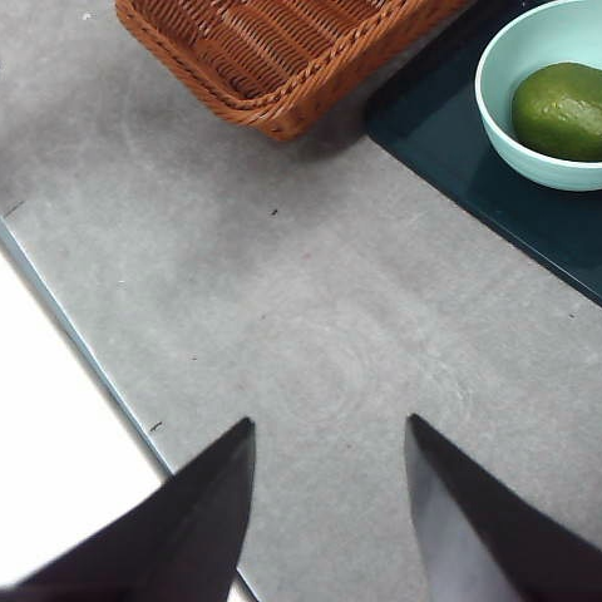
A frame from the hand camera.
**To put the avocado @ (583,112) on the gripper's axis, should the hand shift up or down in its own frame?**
Up.

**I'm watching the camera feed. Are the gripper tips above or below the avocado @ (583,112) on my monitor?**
Below.

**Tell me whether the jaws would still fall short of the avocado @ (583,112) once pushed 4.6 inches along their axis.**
Yes.

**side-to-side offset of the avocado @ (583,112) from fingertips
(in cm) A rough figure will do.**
14 centimetres to the right.

